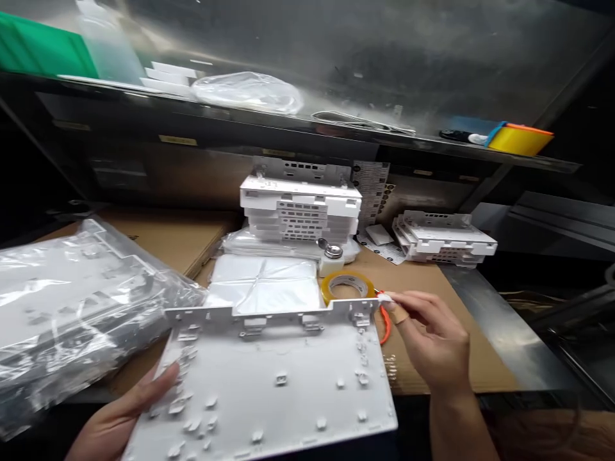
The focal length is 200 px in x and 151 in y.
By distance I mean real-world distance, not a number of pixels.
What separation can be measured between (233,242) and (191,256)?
9.2cm

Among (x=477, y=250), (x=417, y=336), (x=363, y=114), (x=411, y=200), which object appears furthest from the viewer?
(x=411, y=200)

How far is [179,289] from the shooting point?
30.4 centimetres

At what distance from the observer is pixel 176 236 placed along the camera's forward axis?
0.57 metres

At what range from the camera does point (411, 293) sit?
0.23 meters

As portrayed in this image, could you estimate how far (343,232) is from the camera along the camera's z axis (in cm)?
47.5

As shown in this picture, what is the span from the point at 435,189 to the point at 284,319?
0.61 metres

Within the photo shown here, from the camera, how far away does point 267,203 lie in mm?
403

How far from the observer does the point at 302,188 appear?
40.3 centimetres

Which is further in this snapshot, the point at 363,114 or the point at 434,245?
the point at 434,245

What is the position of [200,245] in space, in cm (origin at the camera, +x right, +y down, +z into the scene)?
(-25.1, 4.7, 53.1)

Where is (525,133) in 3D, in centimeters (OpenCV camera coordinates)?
(40.8, -24.3, 31.6)

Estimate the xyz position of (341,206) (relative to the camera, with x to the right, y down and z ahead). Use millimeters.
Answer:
(70, -65, 398)

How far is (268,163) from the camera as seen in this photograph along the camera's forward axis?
47.5cm

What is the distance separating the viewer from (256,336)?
23.7 cm

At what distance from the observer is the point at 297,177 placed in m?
0.47

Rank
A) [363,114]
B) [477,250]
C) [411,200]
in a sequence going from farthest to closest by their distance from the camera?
[411,200] → [477,250] → [363,114]

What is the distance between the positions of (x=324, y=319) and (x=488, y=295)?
50.6cm

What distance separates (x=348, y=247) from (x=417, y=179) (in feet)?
1.12

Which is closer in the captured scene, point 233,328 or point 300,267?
point 233,328

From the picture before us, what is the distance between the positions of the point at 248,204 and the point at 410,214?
466mm

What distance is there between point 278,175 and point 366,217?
0.32 meters

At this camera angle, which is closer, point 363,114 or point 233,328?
point 233,328
